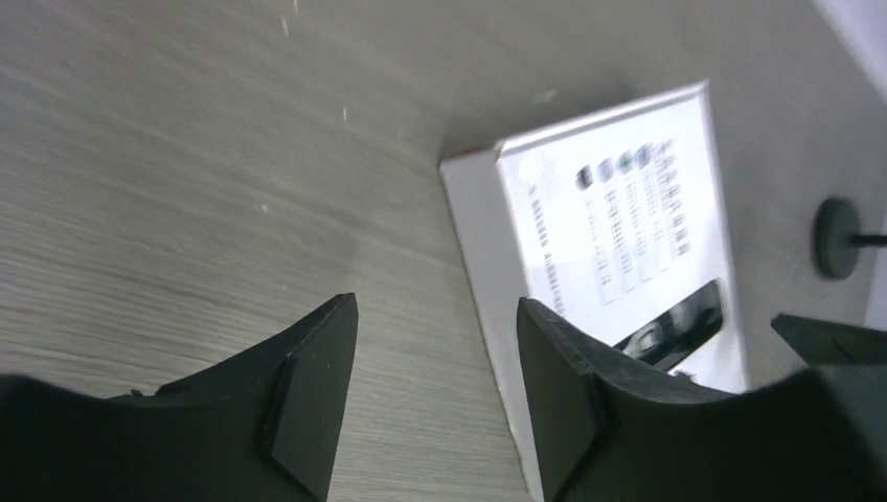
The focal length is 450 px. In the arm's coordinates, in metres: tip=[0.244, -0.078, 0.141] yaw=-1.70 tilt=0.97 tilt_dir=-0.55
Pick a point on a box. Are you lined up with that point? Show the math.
Box: at (586, 203)
Going straight down, the gripper lands at: (321, 280)
Offset right in the image ≈ 0.147 m
Offset up in the image ≈ 0.046 m
Image right, in the arm's axes = (cos(yaw), sin(yaw)) = (cos(-1.70), sin(-1.70)) = (-0.129, -0.992)
Image up, in the arm's axes = (-sin(yaw), cos(yaw)) = (0.992, -0.129)
Move = offset right · image right + offset up · image up = 0.147 · (-0.129, -0.992) + 0.046 · (0.992, -0.129) = (0.027, -0.152) m
New position = tip + move = (0.244, -0.078) + (0.027, -0.152) = (0.271, -0.230) m
Length of the move = √(0.027² + (-0.152)²) = 0.154 m
Lined up (within 0.02 m)? 0.154 ≥ 0.02, so no
